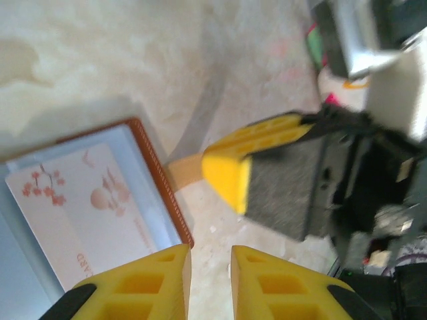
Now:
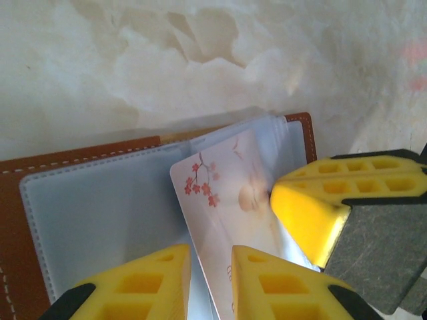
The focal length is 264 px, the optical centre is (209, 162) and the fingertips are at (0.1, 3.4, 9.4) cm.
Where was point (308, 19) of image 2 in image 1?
[125, 37]
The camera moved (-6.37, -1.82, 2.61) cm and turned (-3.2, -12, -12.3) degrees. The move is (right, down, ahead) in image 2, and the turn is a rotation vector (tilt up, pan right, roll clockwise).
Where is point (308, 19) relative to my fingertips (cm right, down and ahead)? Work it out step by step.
Same point in image 1: (125, 37)
Lens distortion: small
With the camera's turn undone = (125, 37) rotated by (3.2, 12, 12.3) degrees = (210, 14)
Parallax in x = 210 - 308 = -98 px
Pixels from centre = 210 - 209 = 1 px
Depth = (focal length · move right - pixels from centre · move ahead) / parallax = (264 · (-6.37) - 1 · 2.61) / (-98) = (-1681.68 - 2.61) / (-98) = -1684.29 / (-98) = 17.2 cm
Right of the camera ≈ 6.5 cm
Down from the camera ≈ -9.5 cm
From the fingertips = (right, down, depth) - fingertips = (6.5, -9.5, 17.2) - (0.1, 3.4, 9.4) = (6.4, -12.9, 7.8) cm
Between the fingers? no
